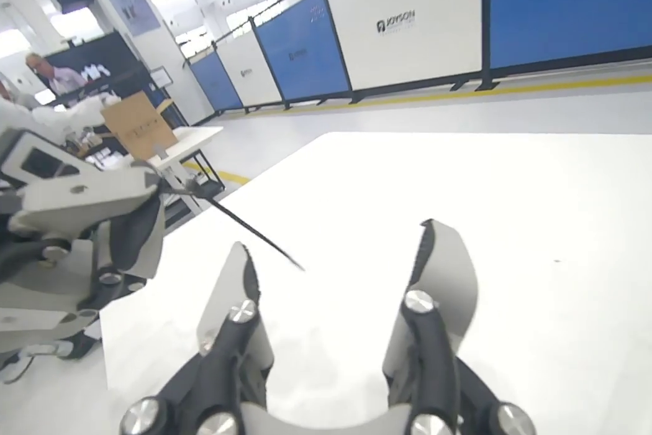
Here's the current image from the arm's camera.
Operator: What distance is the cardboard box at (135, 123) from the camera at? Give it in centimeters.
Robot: 134.6 centimeters
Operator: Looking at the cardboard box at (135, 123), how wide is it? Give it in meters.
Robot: 0.233 meters
